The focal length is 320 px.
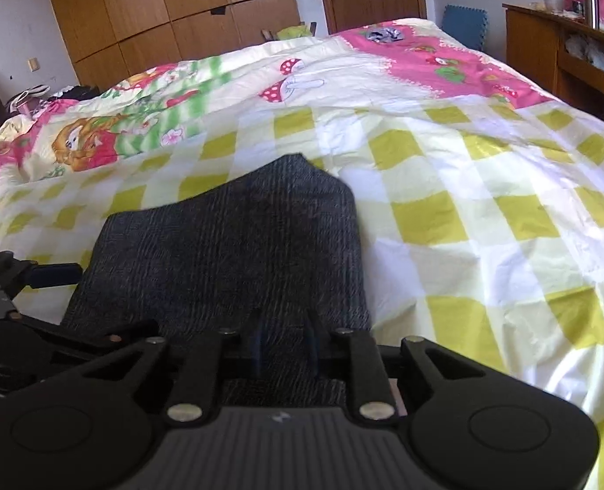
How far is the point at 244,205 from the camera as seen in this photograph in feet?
0.818

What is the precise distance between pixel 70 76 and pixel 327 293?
8.511ft

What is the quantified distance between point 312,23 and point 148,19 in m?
1.098

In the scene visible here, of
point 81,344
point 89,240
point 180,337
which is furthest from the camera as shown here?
point 89,240

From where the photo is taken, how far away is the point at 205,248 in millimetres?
235

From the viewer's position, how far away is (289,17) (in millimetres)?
1772

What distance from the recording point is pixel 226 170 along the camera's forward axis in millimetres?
385

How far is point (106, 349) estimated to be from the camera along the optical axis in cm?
14.2

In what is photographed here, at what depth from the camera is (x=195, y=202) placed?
25.7cm

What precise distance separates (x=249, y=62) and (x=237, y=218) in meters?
0.775

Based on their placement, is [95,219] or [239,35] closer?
[95,219]

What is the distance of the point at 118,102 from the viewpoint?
83.8cm

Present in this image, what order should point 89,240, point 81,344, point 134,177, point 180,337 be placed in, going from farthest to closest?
point 134,177 → point 89,240 → point 180,337 → point 81,344

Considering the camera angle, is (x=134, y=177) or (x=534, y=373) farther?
(x=134, y=177)

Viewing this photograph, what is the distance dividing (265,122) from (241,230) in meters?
0.267

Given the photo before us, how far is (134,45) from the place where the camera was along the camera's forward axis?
173.0 centimetres

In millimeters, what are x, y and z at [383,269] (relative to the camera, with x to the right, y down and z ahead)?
(56, 17, 217)

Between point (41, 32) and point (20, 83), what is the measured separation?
1.665 feet

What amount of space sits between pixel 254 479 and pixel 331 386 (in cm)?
13.3

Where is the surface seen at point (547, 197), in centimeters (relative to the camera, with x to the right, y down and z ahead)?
(25.0, -4.5, 26.0)

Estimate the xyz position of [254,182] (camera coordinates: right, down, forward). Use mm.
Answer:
(-37, -49, 253)

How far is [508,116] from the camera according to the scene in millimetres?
383
